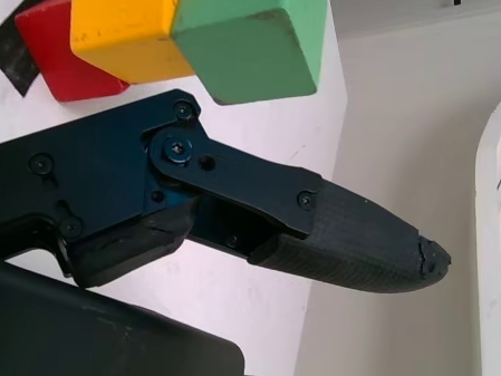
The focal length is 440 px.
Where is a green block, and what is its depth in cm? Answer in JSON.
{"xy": [251, 29], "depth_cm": 15.7}
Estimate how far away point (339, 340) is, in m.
0.711
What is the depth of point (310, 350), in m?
0.710
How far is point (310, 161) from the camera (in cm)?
66.9
